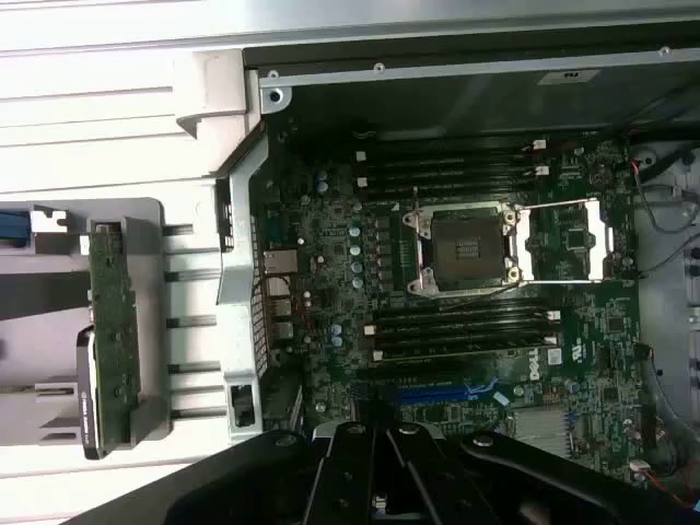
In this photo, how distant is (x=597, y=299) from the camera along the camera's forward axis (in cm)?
35.7

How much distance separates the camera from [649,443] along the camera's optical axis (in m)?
0.360

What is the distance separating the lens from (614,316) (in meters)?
0.358

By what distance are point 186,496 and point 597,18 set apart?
46.0cm

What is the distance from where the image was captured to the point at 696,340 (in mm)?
375

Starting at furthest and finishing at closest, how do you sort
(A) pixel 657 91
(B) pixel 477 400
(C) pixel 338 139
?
1. (B) pixel 477 400
2. (C) pixel 338 139
3. (A) pixel 657 91

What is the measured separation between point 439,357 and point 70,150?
359 millimetres

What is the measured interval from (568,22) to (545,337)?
0.273 m

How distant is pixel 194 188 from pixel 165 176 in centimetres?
2.7

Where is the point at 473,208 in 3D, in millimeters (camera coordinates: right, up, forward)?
(101, 49, 352)

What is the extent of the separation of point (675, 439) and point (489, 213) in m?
0.250

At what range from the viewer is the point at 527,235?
13.44 inches

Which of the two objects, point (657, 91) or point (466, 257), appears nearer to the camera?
point (657, 91)

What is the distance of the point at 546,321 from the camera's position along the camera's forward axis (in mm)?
350

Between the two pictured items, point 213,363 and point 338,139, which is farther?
point 213,363

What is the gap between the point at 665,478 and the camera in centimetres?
36.0

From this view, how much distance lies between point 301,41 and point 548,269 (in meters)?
0.285

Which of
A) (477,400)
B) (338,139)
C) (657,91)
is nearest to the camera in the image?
(657,91)

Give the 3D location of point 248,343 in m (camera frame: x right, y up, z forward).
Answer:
(-0.047, -0.036, 0.201)

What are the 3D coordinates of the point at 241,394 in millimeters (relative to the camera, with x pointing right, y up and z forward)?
(-51, -60, 203)

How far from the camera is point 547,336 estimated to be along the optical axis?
350 millimetres

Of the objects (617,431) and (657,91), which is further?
(617,431)

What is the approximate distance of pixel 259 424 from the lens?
0.668 feet
